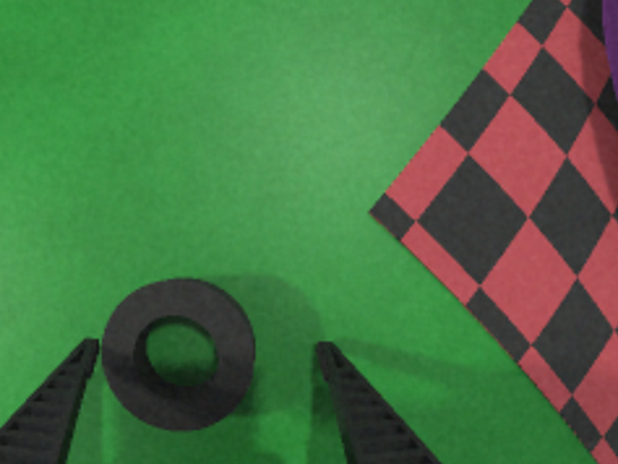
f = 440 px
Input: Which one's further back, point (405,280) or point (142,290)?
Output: point (405,280)
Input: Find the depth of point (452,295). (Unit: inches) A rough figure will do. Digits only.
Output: 7
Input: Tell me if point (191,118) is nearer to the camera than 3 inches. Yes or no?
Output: no
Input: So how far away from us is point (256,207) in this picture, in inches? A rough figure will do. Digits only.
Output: 7
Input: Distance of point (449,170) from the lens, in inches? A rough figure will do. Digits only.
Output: 7
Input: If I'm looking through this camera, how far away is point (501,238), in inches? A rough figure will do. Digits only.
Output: 7
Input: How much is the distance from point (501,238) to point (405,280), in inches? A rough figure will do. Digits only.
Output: 2
